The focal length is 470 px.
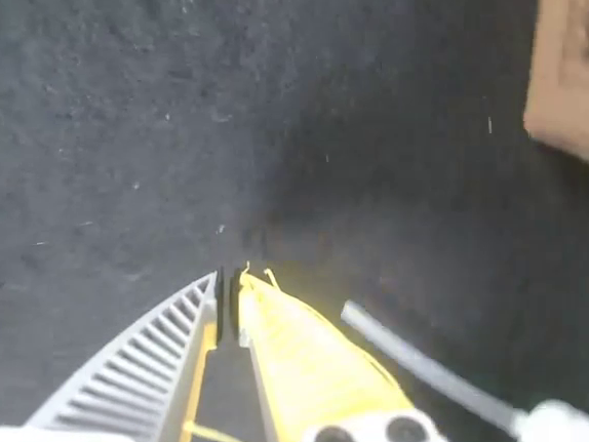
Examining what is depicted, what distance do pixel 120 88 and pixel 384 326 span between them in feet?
0.38

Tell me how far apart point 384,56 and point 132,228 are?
94 mm

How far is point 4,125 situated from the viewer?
13.7cm

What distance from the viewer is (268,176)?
14.6 cm

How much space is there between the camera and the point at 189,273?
15.6 centimetres

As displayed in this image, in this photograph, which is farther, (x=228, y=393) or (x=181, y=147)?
(x=228, y=393)

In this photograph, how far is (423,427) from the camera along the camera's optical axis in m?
0.08

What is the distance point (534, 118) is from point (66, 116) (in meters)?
0.14

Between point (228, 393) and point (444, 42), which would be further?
point (228, 393)

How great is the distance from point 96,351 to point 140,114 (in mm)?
87

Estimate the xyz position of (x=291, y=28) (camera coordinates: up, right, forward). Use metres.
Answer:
(0.054, -0.001, 0.132)

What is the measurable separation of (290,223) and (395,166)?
0.04 metres

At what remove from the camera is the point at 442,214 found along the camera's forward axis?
0.502 feet

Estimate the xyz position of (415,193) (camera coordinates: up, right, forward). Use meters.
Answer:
(0.009, 0.038, 0.150)

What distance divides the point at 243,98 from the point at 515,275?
107 millimetres

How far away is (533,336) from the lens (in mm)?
169

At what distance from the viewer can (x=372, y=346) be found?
6.67 inches

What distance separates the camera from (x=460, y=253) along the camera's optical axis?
158 mm

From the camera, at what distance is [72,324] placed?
0.16 metres

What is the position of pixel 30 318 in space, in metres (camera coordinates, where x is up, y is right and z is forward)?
(-0.034, -0.093, 0.160)
